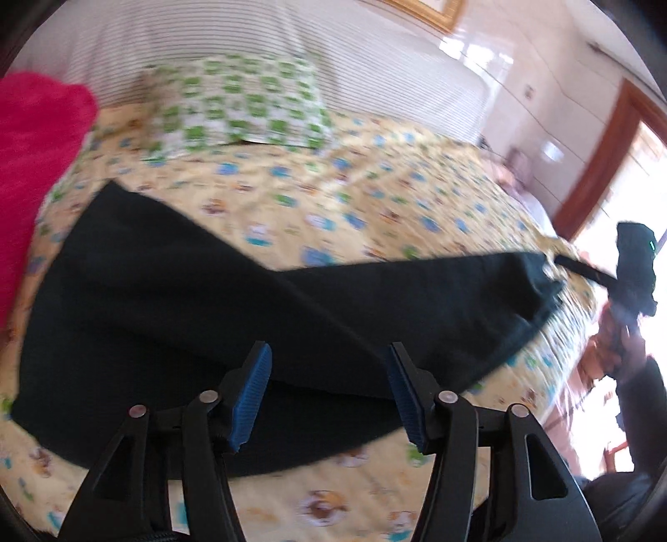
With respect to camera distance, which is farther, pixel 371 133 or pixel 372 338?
pixel 371 133

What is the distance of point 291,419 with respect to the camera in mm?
151

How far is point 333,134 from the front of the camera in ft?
1.462

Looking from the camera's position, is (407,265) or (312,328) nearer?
(312,328)

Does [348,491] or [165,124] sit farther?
[165,124]

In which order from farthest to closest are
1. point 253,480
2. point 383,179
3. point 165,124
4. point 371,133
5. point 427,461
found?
1. point 371,133
2. point 383,179
3. point 165,124
4. point 427,461
5. point 253,480

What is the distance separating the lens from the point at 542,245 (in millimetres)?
455

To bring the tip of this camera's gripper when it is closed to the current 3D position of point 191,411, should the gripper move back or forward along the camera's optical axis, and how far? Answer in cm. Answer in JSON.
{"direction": "back", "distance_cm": 6.5}

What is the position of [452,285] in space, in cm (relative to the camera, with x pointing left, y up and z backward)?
(-13.9, -0.5, -26.5)

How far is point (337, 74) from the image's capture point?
45.3cm

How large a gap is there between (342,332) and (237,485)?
0.125 m

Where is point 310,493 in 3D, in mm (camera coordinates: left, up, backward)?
(11, -135, -123)

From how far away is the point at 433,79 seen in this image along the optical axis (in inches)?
21.49

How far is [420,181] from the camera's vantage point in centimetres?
43.9

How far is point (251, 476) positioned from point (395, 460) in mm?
101

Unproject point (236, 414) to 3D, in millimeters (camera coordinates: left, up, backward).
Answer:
(29, -42, -70)

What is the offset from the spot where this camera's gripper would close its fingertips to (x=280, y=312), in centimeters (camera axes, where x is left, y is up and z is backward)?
(3.0, 1.4, -3.1)

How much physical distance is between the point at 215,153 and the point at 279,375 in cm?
35.2

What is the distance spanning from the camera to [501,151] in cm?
116.4

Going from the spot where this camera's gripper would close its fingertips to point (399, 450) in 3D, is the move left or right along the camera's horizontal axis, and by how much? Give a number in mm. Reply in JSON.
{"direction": "right", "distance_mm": 53}

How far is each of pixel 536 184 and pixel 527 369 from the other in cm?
193.4

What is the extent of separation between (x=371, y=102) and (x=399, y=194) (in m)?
0.343

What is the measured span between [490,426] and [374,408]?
0.118 metres

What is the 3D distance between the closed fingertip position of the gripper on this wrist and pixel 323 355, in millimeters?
35

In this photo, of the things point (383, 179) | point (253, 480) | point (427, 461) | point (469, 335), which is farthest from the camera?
point (383, 179)

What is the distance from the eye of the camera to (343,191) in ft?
1.242

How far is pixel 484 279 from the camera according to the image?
284mm
